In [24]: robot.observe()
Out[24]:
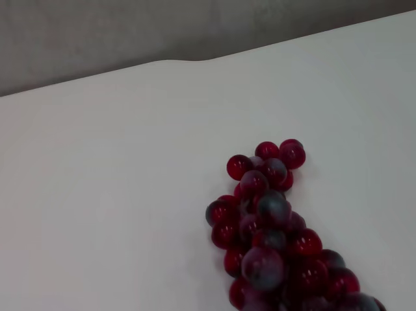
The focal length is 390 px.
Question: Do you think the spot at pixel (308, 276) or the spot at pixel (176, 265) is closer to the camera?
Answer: the spot at pixel (308, 276)

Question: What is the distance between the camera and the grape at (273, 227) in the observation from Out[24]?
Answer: about 22.3 cm

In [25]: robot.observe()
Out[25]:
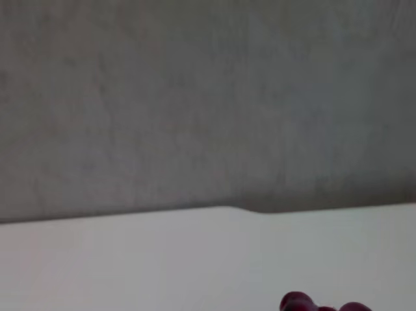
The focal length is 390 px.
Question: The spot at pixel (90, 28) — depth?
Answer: about 40.4 cm

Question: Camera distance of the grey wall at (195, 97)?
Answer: about 44.3 cm

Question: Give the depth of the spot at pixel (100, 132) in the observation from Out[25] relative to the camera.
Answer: about 45.4 cm

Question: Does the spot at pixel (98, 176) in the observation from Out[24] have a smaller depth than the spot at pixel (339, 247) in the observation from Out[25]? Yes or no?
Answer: yes

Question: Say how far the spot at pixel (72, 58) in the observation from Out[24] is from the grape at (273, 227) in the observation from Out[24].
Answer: about 31.0 cm

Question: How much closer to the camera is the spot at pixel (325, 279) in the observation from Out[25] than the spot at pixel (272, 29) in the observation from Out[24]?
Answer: 9.1 cm

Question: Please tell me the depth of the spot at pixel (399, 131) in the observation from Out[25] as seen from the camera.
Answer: about 47.9 cm

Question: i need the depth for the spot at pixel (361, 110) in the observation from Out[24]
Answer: about 34.4 cm

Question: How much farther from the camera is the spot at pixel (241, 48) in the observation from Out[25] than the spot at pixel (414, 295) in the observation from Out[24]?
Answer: 20.1 cm

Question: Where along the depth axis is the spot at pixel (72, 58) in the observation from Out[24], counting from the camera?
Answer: about 42.8 cm

